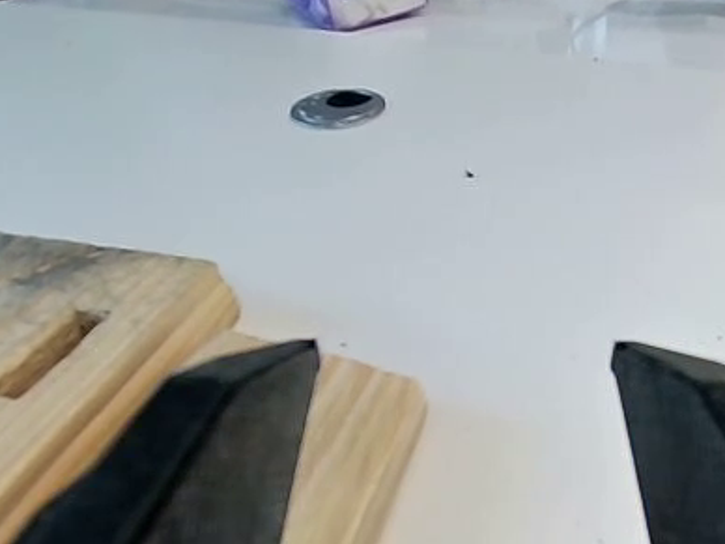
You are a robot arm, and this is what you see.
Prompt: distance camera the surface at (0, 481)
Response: 14.5 cm

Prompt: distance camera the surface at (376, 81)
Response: 41.3 cm

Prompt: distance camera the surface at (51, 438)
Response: 15.4 cm

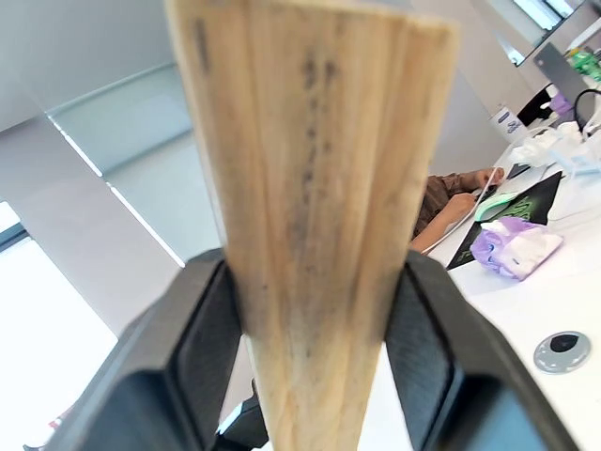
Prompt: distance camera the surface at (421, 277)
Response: 7.1 cm

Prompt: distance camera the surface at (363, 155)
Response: 6.1 cm

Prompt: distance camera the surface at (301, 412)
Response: 10.0 cm

